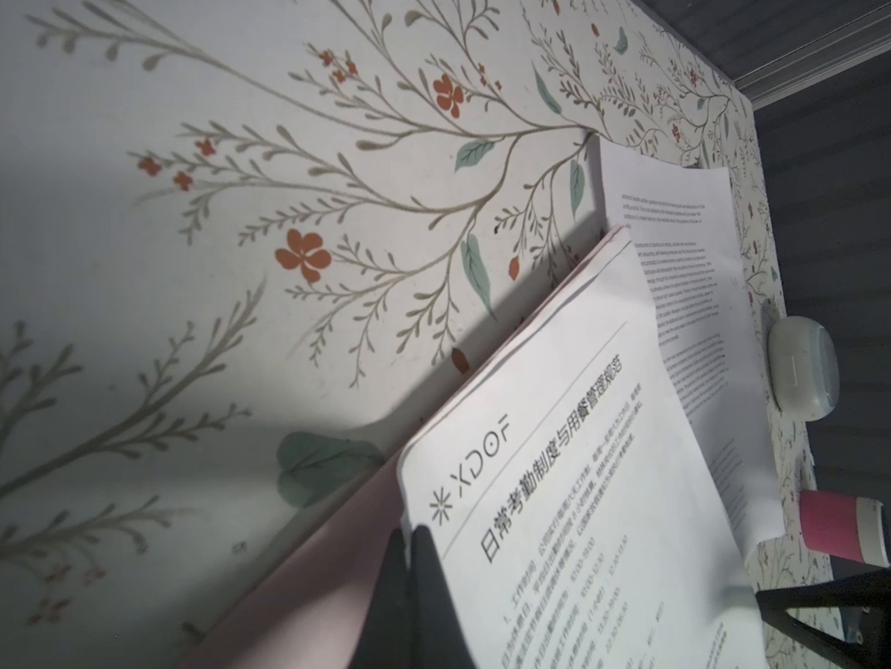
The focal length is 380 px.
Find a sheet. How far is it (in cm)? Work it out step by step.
Position in the image: (673, 203)
Opposite edges: (658, 160), (759, 541)
Size in the image = sqrt((759 - 658)**2 + (541 - 160)**2) = 394 px
True size ~ 30.9 cm
Depth = focal length * true size / size in the image = 380 * 30.9 / 394 = 29.8 cm
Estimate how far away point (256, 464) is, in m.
0.09
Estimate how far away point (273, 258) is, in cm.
10.0
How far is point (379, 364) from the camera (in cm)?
11.6
